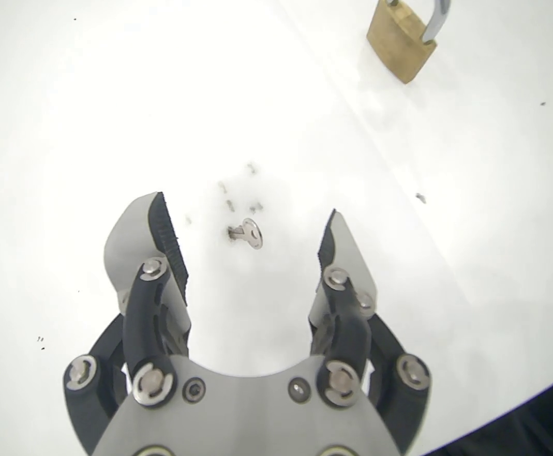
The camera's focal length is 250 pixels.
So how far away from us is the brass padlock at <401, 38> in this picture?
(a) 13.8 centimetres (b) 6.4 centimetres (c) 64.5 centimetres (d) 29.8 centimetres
a
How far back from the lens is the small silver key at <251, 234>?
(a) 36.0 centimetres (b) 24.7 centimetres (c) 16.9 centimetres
c
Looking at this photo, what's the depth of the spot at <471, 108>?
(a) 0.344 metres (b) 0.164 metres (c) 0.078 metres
b
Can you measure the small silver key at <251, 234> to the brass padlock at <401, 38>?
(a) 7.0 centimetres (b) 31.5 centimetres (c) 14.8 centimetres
c
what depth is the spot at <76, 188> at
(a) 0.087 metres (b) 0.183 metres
b
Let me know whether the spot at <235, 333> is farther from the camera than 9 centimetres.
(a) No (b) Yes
b
